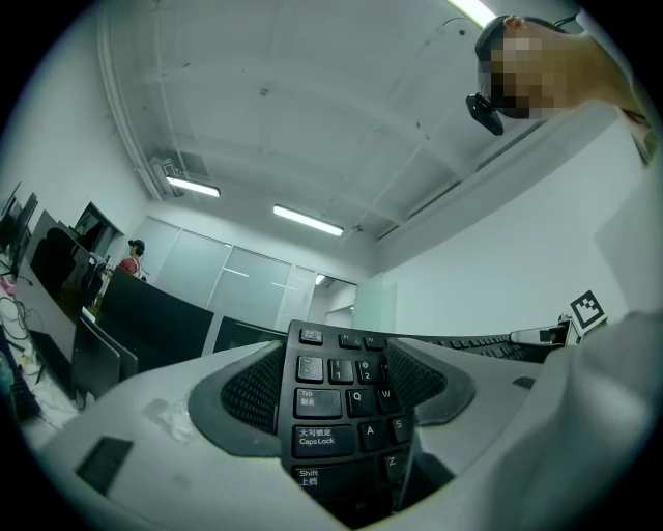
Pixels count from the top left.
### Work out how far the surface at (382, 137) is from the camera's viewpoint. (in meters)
The depth of the surface at (382, 137) is 1.7m.

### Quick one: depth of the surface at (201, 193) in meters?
From the lens, the surface at (201, 193) is about 2.6m away.

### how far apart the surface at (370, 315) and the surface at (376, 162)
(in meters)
Measured in 3D, the distance from the surface at (370, 315) to the surface at (376, 162) is 2.5m.

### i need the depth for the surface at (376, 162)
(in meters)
In camera coordinates, the surface at (376, 162) has a depth of 2.1m.

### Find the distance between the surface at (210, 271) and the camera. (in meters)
The surface at (210, 271) sits 2.3m from the camera.

